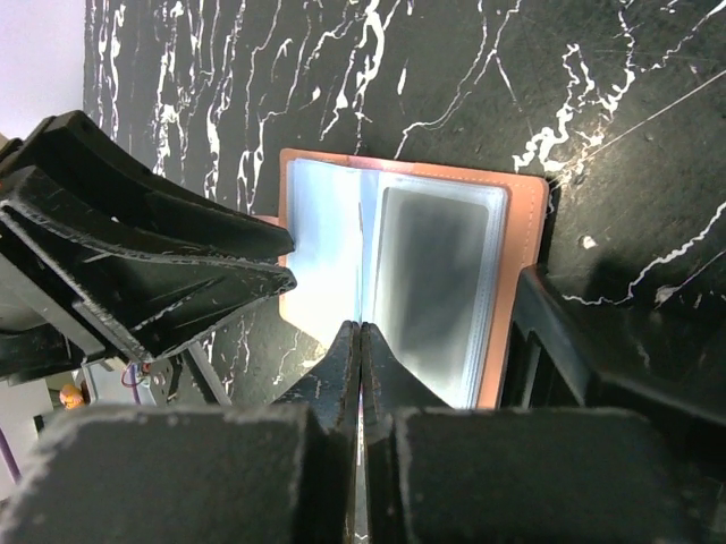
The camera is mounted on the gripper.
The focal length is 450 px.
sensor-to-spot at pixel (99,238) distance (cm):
17.7
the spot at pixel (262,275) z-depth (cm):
21.7
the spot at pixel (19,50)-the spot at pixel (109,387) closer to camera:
spot at pixel (19,50)
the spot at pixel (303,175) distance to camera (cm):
23.4
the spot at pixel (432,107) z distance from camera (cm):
18.0
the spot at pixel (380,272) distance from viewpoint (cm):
20.4
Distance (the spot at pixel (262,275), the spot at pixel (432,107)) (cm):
11.0
